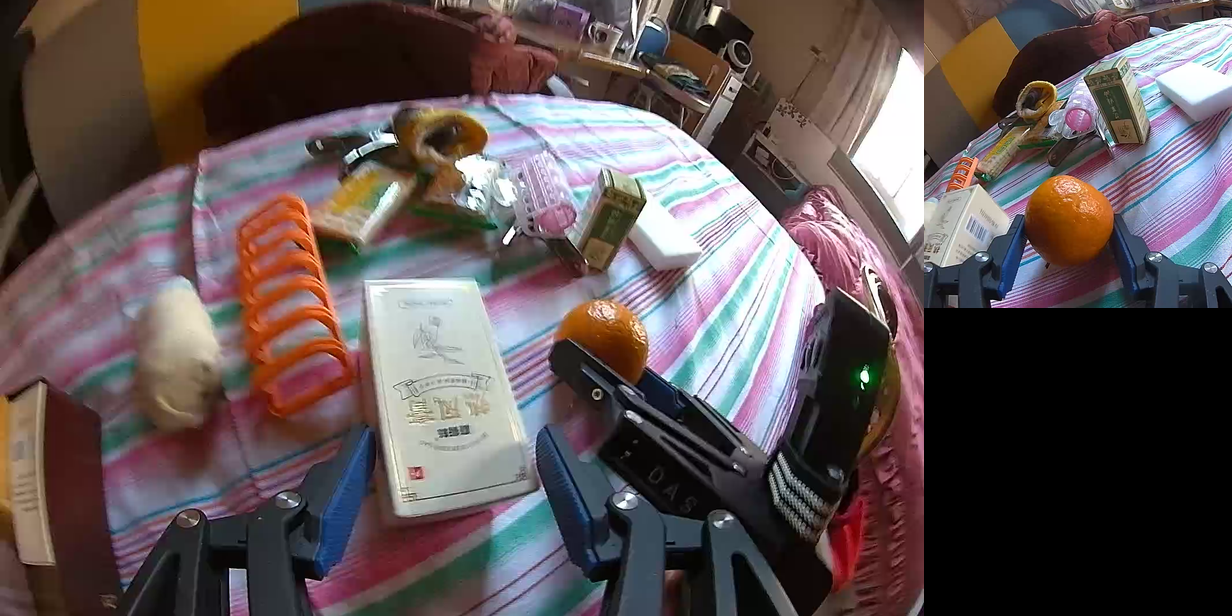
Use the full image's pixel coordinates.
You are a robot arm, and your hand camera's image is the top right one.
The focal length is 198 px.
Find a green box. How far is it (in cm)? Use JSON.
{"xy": [1115, 101], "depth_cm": 14.6}
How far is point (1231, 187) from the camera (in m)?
0.09
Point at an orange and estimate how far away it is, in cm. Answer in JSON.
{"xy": [1069, 220], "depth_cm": 9.1}
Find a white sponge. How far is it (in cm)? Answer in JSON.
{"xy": [1196, 89], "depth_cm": 13.7}
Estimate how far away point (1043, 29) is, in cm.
74.5
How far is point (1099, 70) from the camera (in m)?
0.14
